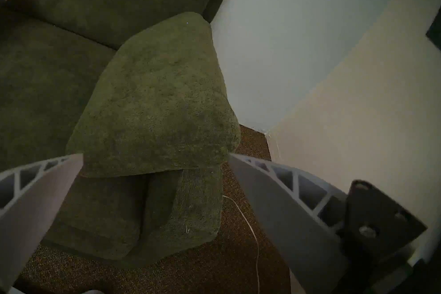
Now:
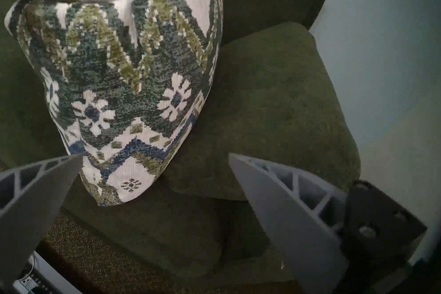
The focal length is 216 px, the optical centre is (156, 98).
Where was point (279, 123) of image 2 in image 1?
[162, 101]
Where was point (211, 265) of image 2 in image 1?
[132, 241]
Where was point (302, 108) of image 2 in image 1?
[182, 85]
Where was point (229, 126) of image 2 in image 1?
[122, 109]
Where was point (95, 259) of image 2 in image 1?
[36, 263]
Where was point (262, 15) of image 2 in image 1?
[165, 6]
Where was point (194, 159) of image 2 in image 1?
[94, 143]
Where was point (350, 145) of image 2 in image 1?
[224, 112]
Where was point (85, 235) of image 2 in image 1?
hidden
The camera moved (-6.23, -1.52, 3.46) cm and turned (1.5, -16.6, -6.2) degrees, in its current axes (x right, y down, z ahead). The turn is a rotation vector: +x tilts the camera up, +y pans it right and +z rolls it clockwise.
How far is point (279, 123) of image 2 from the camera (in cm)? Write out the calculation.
In image 1: (162, 101)
Lens distortion: too large to triangulate
Estimated depth ≈ 27.4 cm
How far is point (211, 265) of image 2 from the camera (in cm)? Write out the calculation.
In image 1: (132, 241)
Lens distortion: too large to triangulate
Estimated depth ≈ 35.2 cm
